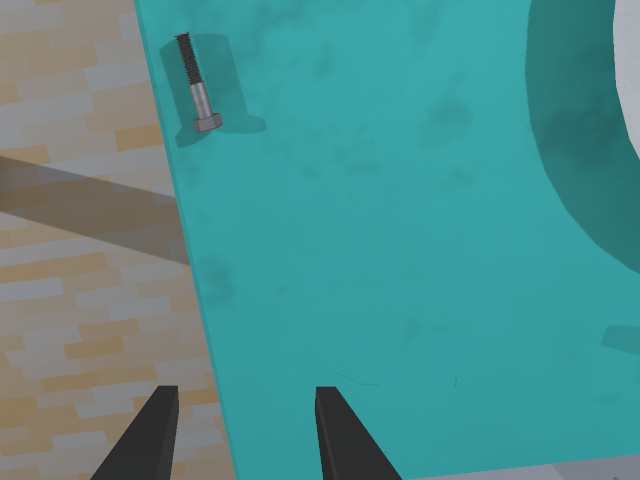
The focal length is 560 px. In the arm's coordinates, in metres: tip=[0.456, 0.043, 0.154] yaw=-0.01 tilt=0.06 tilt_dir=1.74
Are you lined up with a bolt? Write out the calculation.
Bolt: pixel (197, 88)
Spot straight below the gripper: (249, 278)
Gap right in the picture ≈ -0.016 m
Gap up in the picture ≈ 0.065 m
Picture right, in the arm's axes = (cos(yaw), sin(yaw)) = (cos(-0.01), sin(-0.01)) = (1.000, -0.010)
Picture up, in the arm's axes = (-sin(yaw), cos(yaw)) = (0.010, 1.000)
Move = gap right * picture right + gap up * picture up = -0.016 * (1.000, -0.010) + 0.065 * (0.010, 1.000) = (-0.015, 0.065) m
Target = tip + move = (0.456, 0.043) + (-0.015, 0.065) = (0.441, 0.108) m
Length of the move = sqrt((-0.015)^2 + 0.065^2) = 0.067 m
Lined up (within 0.02 m)? 0.067 >= 0.02, so no
